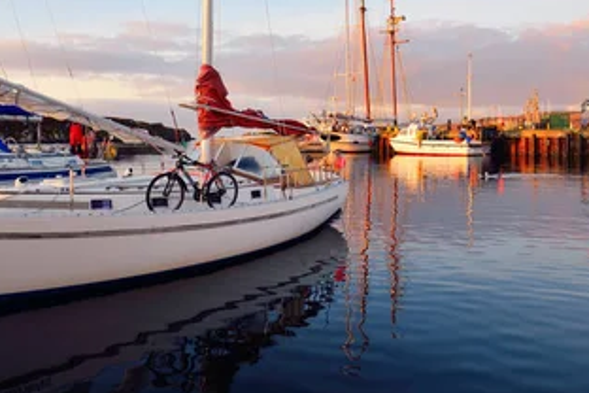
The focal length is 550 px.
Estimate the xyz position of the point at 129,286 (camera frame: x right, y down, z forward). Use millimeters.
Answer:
(-3215, 1712, 10981)

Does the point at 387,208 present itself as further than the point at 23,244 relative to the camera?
Yes

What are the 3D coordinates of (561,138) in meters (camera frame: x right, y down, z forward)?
(32.29, -7.04, 64.71)

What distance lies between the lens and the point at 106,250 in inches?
403

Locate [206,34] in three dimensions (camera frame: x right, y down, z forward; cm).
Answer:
(-232, -431, 1420)

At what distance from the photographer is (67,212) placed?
9806 mm

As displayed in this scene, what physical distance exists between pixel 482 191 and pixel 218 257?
22001 millimetres

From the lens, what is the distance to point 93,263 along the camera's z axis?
1015 cm

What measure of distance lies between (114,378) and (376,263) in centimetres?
792

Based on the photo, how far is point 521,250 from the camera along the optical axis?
15.1m

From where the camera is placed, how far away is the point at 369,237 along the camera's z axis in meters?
17.6

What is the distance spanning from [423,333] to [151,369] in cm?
413

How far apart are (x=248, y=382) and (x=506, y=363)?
11.4 ft

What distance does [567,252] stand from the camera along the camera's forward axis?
582 inches

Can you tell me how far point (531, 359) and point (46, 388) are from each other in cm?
631

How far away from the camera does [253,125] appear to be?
14.6 meters

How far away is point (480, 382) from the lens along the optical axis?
23.0 feet

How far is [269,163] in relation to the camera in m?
16.0

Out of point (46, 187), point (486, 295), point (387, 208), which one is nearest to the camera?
point (486, 295)

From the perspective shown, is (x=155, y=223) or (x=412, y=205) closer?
(x=155, y=223)

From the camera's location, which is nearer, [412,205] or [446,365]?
[446,365]

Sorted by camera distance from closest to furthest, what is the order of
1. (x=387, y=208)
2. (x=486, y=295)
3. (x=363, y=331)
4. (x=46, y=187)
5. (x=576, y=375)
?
(x=576, y=375)
(x=363, y=331)
(x=486, y=295)
(x=46, y=187)
(x=387, y=208)

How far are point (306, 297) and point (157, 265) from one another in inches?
120
